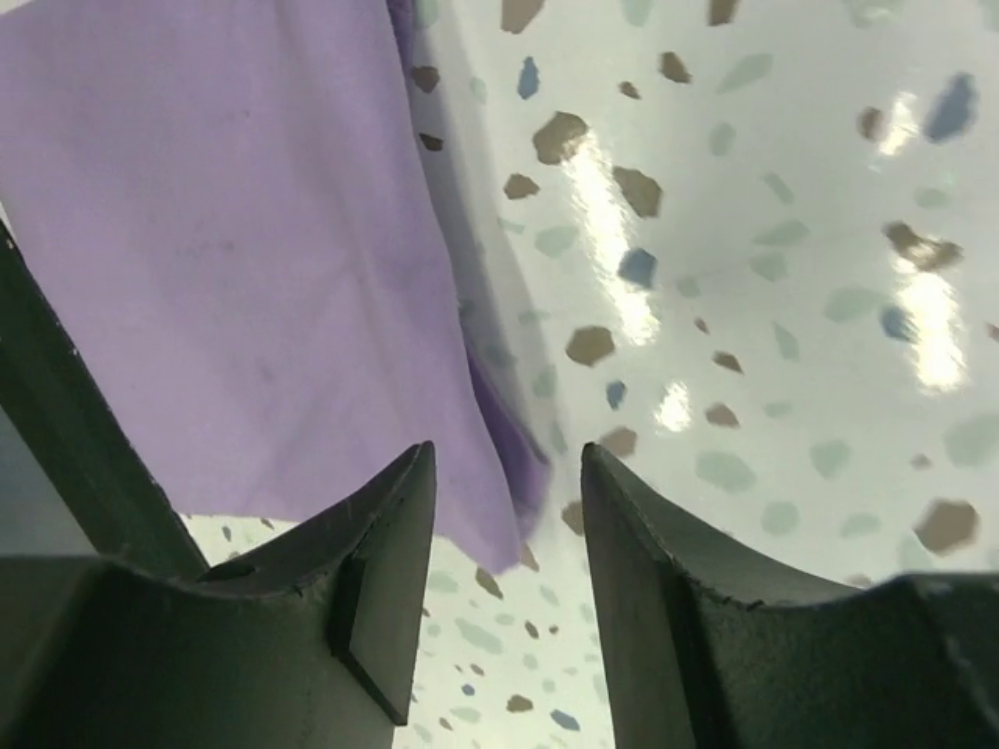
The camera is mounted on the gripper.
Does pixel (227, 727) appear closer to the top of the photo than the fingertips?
No.
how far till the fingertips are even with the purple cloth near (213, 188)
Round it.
Looks like 14 centimetres.
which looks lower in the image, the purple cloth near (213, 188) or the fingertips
In the image, the fingertips appear lower than the purple cloth near (213, 188).
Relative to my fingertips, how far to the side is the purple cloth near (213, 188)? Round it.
Estimate: 12 centimetres to the left.
